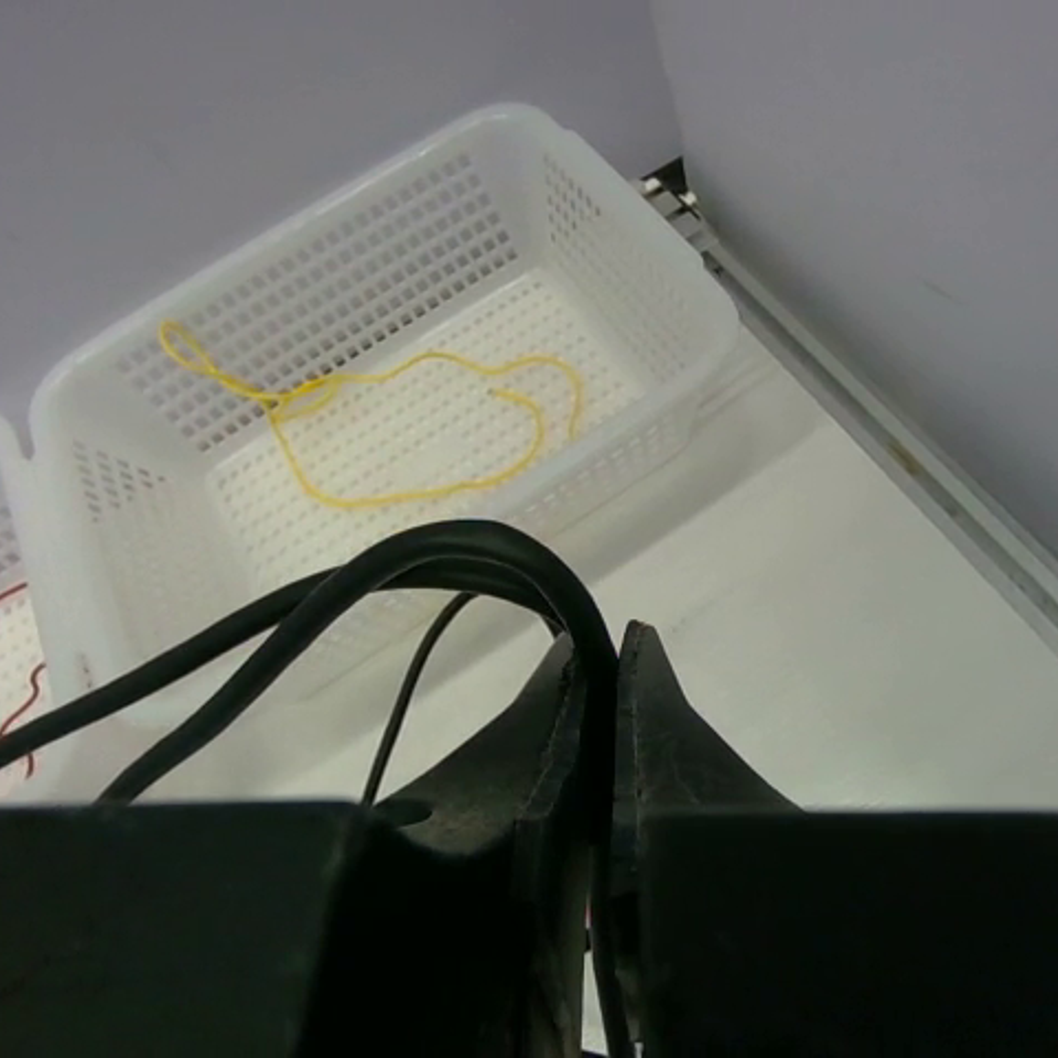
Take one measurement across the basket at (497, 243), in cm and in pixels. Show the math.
Physical size ≈ 34.7 cm
Opposite edges: (72, 579), (671, 231)
Size in the image = √((671 - 72)² + (579 - 231)²) = 693 px
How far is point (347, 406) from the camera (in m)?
0.57
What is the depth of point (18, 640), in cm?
53.9
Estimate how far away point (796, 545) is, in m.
0.47
